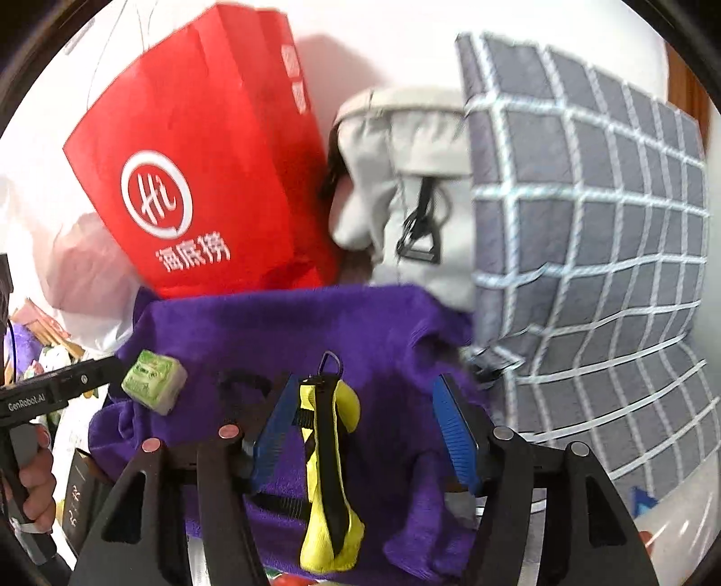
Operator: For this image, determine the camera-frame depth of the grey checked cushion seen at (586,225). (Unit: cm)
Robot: 10.5 cm
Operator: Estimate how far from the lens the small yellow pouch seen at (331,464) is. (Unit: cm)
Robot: 10.0 cm
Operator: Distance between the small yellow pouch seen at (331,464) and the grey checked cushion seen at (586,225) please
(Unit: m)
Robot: 0.166 m
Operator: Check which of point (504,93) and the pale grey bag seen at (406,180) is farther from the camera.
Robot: the pale grey bag seen at (406,180)
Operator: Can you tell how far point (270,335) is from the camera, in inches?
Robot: 9.6 in
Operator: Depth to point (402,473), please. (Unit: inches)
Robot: 6.0 in
